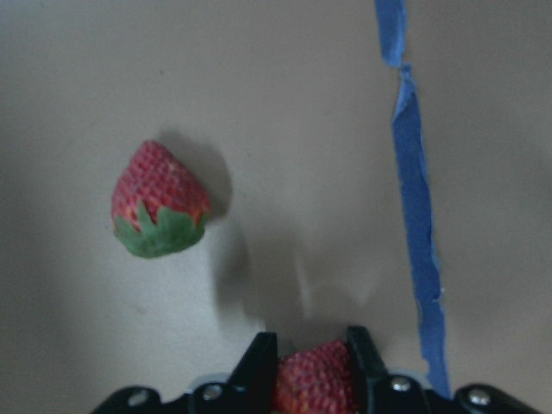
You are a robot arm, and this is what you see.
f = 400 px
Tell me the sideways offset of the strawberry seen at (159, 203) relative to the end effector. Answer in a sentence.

Compared with the fingertips, the strawberry seen at (159, 203) sits off to the side by 4.7 centimetres left.

